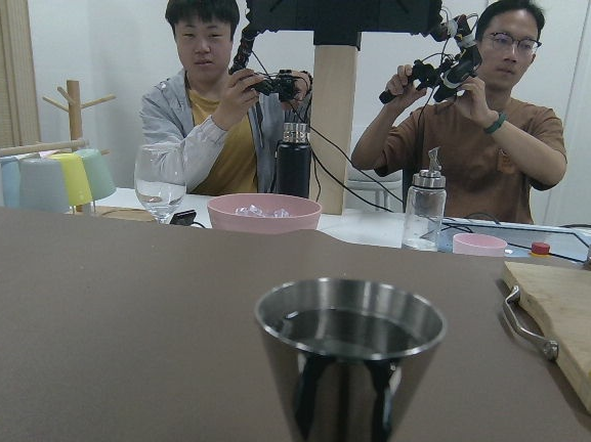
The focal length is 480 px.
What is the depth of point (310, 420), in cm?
11.2
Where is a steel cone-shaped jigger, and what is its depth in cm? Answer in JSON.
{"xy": [350, 343], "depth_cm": 13.8}
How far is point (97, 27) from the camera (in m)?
2.46
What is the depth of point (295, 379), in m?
0.11
